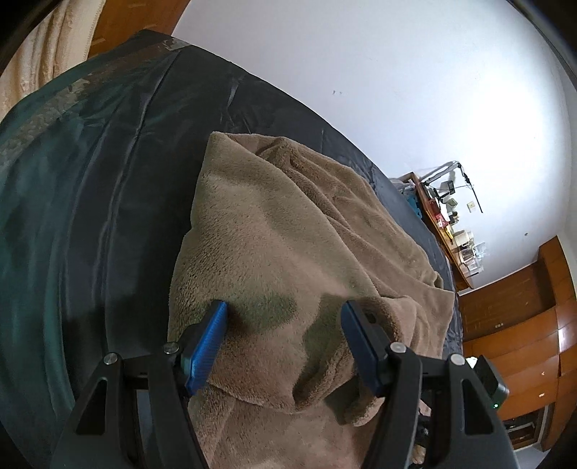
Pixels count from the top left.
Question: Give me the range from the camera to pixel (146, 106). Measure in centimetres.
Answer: 15.5 centimetres

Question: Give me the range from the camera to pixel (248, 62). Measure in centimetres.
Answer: 91.0 centimetres

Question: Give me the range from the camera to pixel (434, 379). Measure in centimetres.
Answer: 6.0 centimetres

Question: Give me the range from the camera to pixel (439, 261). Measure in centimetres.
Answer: 59.2 centimetres

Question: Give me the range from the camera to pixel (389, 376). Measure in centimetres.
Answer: 6.5 centimetres

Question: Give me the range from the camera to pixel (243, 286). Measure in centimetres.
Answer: 11.8 centimetres

